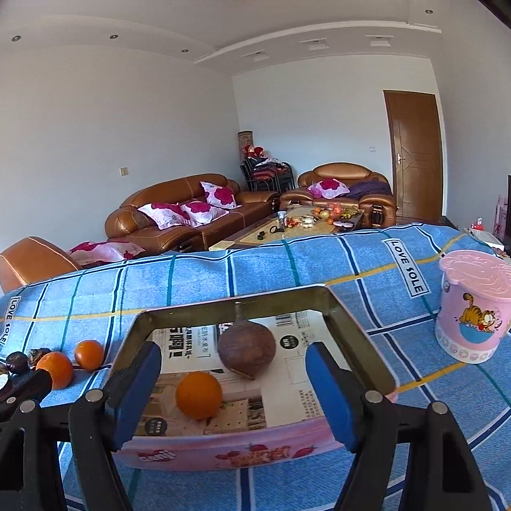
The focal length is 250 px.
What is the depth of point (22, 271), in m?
0.835
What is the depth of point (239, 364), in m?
0.189
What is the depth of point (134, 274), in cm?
32.5
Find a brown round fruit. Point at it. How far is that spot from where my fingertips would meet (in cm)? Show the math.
Where the fingertips would meet: at (234, 347), depth ≈ 12.9 cm
Brown round fruit: at (246, 351), depth ≈ 19.0 cm
Ahead = object depth − fingertip depth = 19.0 − 12.9 = 6.1 cm
Right of the fingertips ≈ 1.1 cm
Down from the fingertips ≈ 2.0 cm
Total distance = √(ahead² + right² + down²) = √(6.1² + 1.1² + 2.0²) = 6.5 cm
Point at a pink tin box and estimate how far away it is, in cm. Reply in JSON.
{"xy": [229, 446], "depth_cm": 11.7}
